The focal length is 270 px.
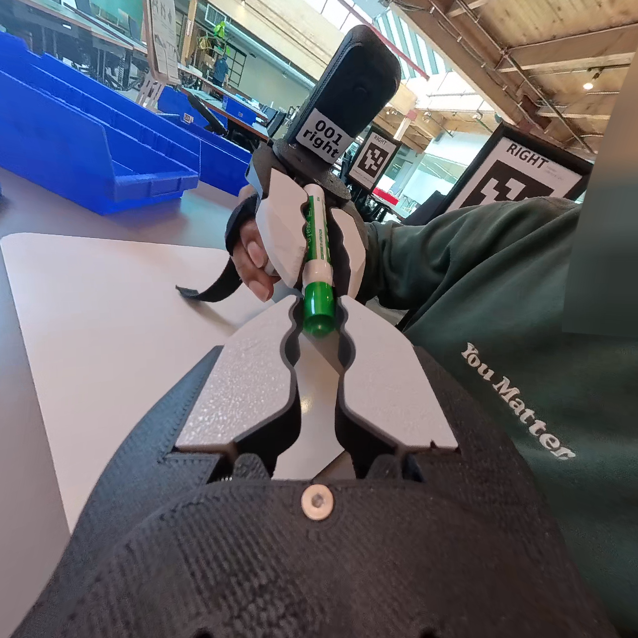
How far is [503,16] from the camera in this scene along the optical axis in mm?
3534

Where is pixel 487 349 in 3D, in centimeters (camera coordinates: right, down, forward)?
(17.6, 3.2, 27.9)

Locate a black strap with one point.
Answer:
(214,286)

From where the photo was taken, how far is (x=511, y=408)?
0.779ft

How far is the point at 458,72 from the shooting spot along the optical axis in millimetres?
4260

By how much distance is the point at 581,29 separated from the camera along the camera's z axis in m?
3.211

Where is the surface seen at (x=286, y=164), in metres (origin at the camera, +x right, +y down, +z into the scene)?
(-0.024, -0.111, 0.192)

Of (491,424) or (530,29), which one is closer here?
(491,424)

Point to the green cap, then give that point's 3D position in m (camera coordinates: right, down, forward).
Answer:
(317, 310), at (-0.001, -0.004, 0.130)

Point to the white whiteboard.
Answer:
(103,310)

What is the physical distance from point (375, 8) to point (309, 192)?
5482 mm

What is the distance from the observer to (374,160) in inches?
61.98

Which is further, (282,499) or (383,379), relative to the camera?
(383,379)

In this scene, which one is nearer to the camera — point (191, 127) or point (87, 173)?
point (87, 173)

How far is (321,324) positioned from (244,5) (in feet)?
25.199

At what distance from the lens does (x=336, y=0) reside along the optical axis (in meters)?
4.488

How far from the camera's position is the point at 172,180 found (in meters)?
0.403

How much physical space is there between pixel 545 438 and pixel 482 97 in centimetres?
624.9

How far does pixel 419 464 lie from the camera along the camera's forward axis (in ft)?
0.197

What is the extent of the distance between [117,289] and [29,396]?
0.120 meters
